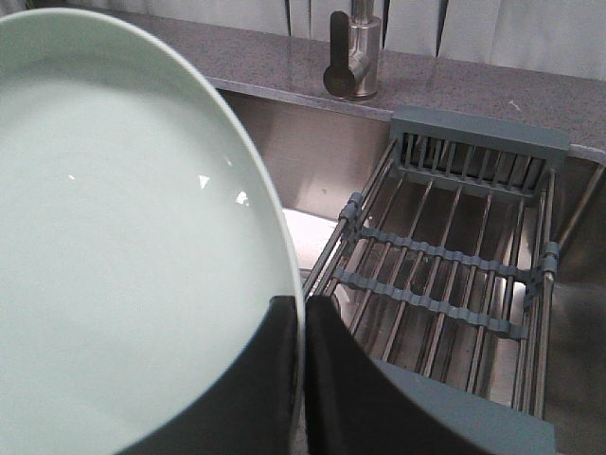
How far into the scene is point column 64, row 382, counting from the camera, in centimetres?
roughly 15.2 cm
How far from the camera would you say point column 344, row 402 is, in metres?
roughly 0.071 m
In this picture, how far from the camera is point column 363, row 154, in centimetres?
roughly 62.6 cm
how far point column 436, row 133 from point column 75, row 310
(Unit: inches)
roughly 18.9 in
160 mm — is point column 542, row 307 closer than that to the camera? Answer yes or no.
no
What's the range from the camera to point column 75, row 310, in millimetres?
roughly 156 mm
